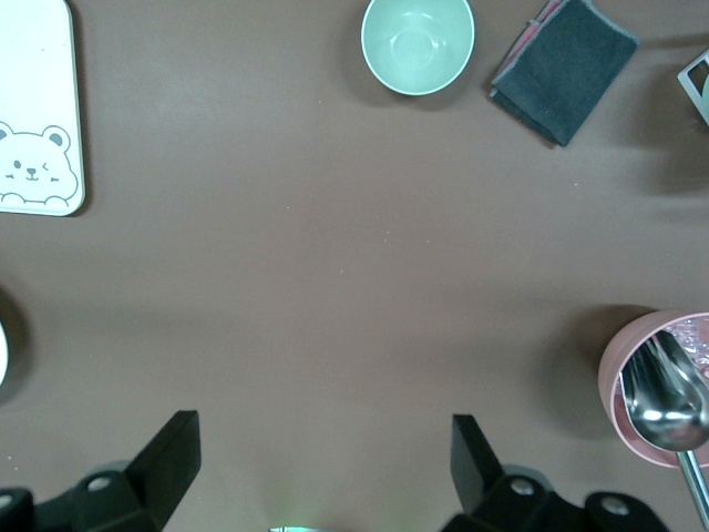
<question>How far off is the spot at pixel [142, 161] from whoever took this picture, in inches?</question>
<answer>21.0 inches.</answer>
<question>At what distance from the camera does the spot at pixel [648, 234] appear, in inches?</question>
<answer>21.1 inches.</answer>
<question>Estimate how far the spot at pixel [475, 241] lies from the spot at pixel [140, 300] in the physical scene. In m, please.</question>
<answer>0.450 meters.</answer>
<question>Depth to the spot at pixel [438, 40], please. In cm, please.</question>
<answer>48.1 centimeters.</answer>
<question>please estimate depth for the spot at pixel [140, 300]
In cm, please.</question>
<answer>57.4 centimeters.</answer>
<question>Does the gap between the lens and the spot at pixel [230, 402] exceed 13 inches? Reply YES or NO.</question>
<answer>YES.</answer>
